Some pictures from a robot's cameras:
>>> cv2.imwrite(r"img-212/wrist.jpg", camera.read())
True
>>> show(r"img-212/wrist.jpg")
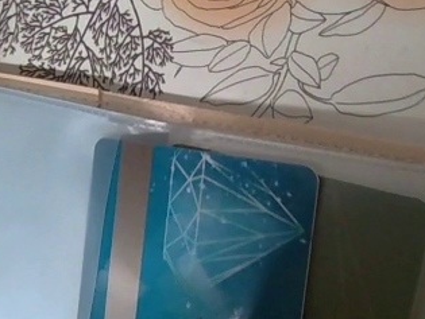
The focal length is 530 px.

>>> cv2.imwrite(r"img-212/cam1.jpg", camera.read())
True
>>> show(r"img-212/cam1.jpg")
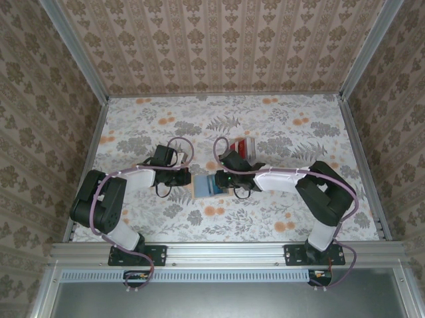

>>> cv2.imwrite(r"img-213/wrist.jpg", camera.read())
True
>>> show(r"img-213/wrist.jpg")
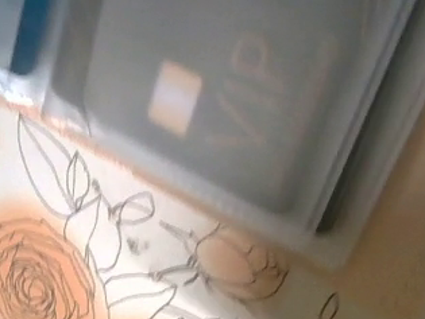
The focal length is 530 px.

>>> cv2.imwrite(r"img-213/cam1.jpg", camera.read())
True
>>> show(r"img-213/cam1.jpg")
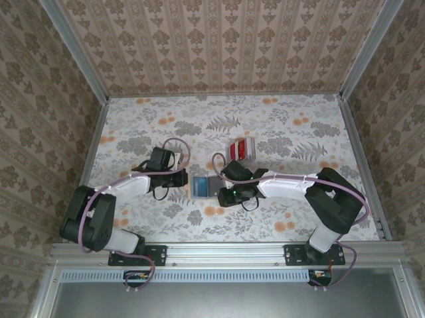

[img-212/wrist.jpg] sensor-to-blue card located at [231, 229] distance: 10.6 cm
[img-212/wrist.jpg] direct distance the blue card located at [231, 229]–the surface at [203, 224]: 0.6 cm
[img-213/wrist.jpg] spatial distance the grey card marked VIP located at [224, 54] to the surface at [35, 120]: 5.0 cm
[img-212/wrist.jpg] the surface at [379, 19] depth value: 10.7 cm
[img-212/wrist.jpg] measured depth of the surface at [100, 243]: 12.1 cm
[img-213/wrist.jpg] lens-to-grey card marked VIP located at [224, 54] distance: 9.4 cm
